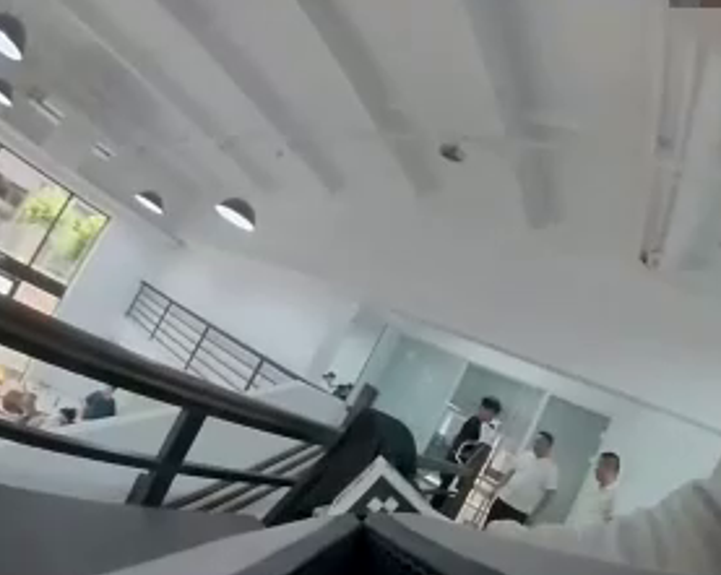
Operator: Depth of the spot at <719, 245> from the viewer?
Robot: Maybe 2520 millimetres.
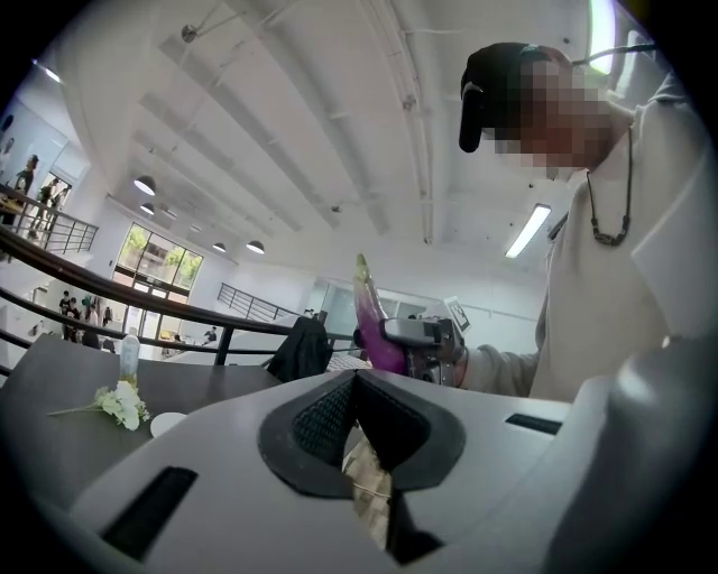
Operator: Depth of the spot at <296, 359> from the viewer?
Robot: Maybe 1018 millimetres.
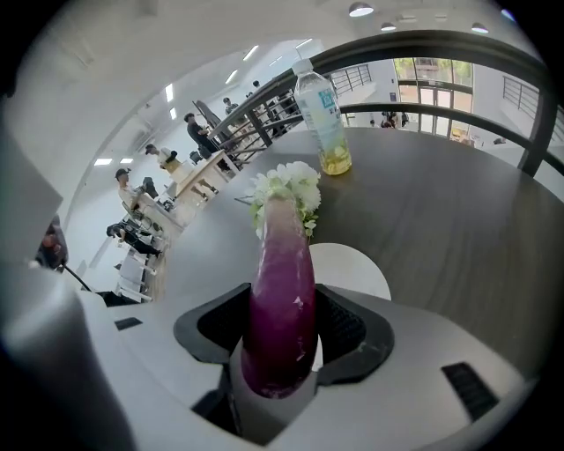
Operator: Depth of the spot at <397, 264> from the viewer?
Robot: Maybe 130 millimetres.
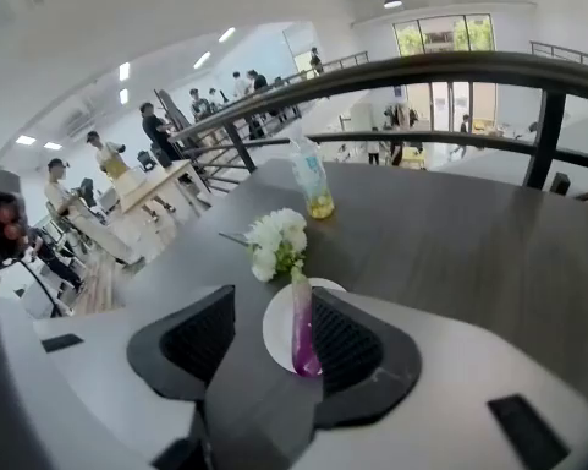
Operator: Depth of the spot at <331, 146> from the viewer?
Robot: Maybe 4176 millimetres.
